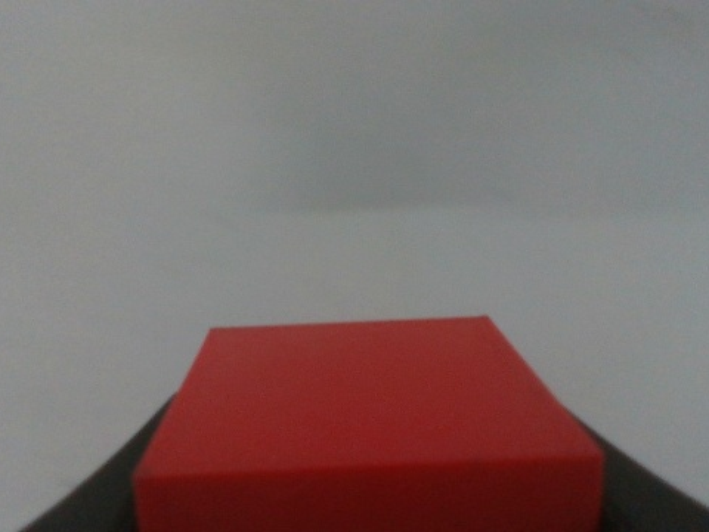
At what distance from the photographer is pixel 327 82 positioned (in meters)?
0.19

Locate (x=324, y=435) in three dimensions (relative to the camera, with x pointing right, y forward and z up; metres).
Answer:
(-0.004, 0.096, -0.024)

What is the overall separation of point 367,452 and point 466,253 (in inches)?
4.44

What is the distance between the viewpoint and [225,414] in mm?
104

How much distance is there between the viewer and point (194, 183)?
188mm

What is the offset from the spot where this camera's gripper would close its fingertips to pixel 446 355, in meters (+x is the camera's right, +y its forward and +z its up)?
(0.017, 0.021, 0.011)

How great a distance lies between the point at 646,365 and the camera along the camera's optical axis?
0.20m

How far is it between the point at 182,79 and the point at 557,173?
0.11 metres

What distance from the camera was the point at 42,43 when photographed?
0.18 metres

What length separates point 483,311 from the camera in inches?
7.74

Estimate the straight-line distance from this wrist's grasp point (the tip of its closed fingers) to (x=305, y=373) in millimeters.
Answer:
17

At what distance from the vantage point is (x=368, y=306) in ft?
0.64

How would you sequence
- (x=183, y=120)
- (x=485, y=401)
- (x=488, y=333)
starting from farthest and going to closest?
1. (x=183, y=120)
2. (x=488, y=333)
3. (x=485, y=401)

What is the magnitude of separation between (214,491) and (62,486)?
13.2cm

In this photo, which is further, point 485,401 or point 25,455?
point 25,455

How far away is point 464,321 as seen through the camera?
0.17 meters

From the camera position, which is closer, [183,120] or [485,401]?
[485,401]

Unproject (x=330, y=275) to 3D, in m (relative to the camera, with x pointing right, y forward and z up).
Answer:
(-0.007, 0.193, -0.003)

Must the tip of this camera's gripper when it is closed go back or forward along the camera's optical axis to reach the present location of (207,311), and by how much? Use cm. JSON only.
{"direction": "forward", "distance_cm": 7.3}

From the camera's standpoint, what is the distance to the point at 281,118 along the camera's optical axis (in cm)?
18.8

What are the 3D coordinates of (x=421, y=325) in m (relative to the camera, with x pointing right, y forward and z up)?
(0.017, 0.166, -0.015)

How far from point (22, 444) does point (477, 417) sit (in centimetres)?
14.8

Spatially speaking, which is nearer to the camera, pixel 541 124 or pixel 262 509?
pixel 262 509

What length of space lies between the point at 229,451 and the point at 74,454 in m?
0.13

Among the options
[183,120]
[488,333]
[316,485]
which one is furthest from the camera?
[183,120]

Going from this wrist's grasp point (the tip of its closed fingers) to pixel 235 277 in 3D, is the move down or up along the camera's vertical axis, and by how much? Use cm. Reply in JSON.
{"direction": "up", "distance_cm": 2.6}

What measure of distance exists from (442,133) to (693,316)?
0.09m
